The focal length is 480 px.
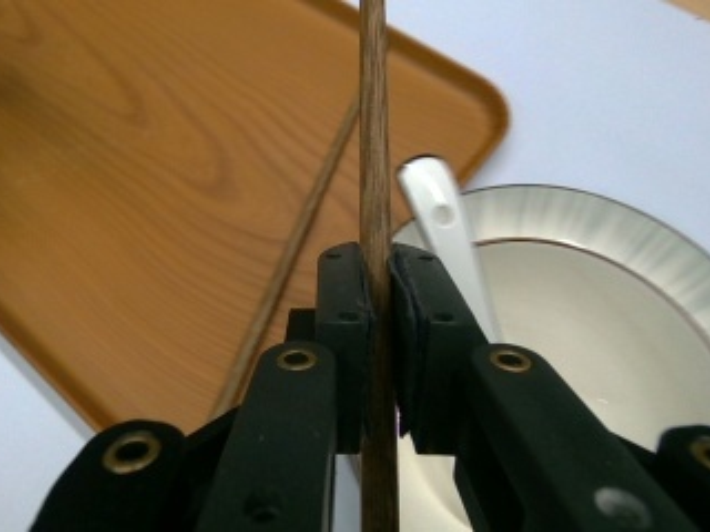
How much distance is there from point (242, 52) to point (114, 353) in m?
0.195

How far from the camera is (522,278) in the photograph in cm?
22.9

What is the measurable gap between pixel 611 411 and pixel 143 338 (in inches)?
8.17

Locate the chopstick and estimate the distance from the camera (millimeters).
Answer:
(291, 256), 235 millimeters

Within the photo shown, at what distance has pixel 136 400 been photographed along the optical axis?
202 millimetres

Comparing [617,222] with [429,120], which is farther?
[429,120]

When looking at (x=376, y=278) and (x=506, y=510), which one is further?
(x=376, y=278)

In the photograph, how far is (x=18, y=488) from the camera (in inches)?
7.32

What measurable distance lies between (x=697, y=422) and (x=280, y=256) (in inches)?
7.63

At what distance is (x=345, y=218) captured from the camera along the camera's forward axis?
0.247 metres

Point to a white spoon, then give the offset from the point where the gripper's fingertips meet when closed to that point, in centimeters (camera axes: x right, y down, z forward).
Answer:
(444,233), offset (2.5, -1.7, 4.0)

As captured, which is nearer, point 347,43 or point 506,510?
point 506,510

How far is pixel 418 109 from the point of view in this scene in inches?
11.07

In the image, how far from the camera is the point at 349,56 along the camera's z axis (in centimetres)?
29.7

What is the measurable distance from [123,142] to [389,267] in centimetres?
22.1

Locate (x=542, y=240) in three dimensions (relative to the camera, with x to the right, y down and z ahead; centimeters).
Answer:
(8.9, -1.2, 23.3)

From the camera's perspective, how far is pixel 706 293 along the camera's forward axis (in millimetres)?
214

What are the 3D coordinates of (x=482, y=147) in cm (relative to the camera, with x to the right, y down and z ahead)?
(7.1, -6.6, 27.1)

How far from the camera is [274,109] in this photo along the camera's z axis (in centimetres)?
27.5
